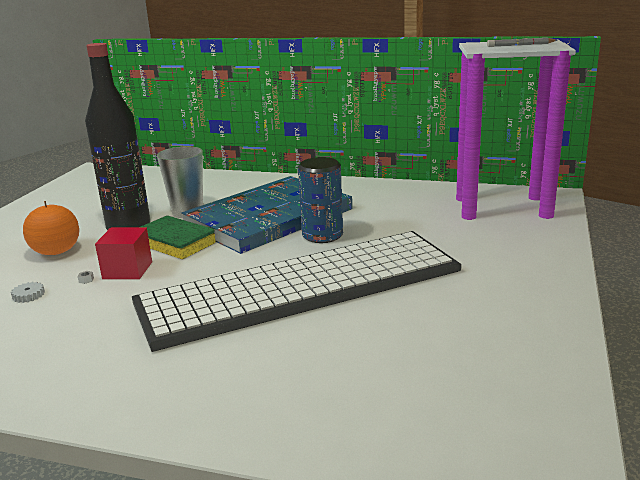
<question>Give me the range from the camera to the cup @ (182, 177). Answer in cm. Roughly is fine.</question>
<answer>114</answer>
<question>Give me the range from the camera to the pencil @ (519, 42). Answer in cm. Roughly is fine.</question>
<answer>104</answer>
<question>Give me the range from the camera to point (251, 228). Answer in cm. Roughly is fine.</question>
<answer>107</answer>
